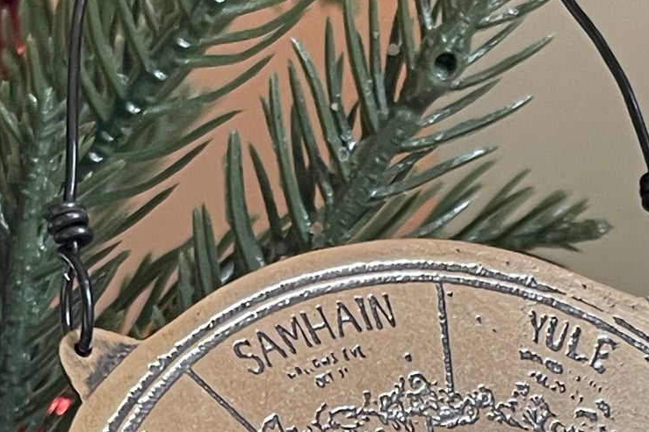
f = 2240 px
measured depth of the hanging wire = 19.6 cm
